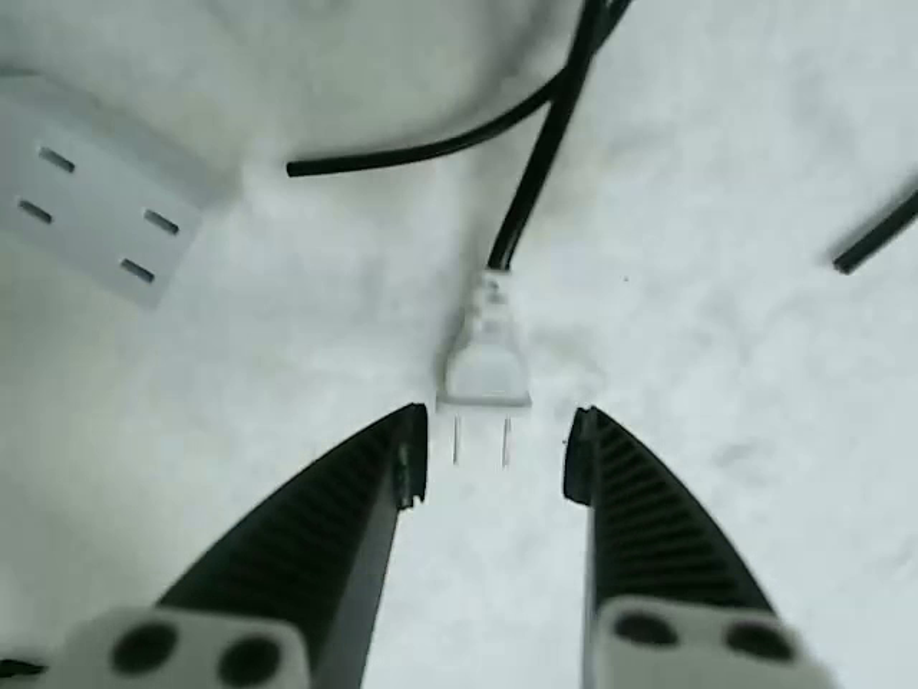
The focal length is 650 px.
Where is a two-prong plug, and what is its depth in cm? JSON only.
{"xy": [486, 363], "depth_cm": 15.5}
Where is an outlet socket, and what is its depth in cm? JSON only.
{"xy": [91, 201], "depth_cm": 14.5}
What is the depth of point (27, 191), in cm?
14.3
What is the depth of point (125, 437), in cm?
16.8
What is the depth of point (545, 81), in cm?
13.8
